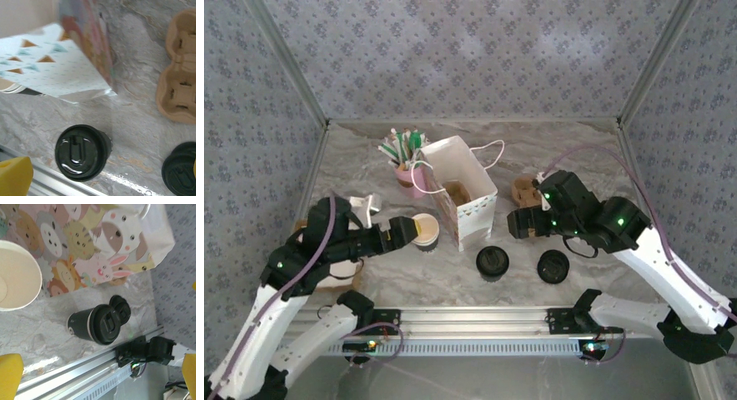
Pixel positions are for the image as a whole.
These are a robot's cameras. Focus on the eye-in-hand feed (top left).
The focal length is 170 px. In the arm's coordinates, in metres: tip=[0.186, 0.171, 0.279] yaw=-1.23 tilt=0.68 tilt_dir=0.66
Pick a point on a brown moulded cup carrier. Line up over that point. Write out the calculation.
Brown moulded cup carrier: at (193, 63)
Going straight down, the gripper lands at: (144, 142)
Error right in the image ≈ 0.098 m
Error up in the image ≈ 0.137 m
Image right, in the arm's axes = (cos(yaw), sin(yaw)) = (cos(-1.23), sin(-1.23)) = (0.334, -0.942)
Image up, in the arm's axes = (-sin(yaw), cos(yaw)) = (0.942, 0.334)
Move = error right · image right + error up · image up = 0.098 · (0.334, -0.942) + 0.137 · (0.942, 0.334) = (0.162, -0.047) m
New position = tip + move = (0.186, 0.171) + (0.162, -0.047) = (0.348, 0.124) m
Length of the move = √(0.162² + (-0.047)²) = 0.169 m
Lined up to begin with (within 0.02 m)? 0.169 ≥ 0.02, so no
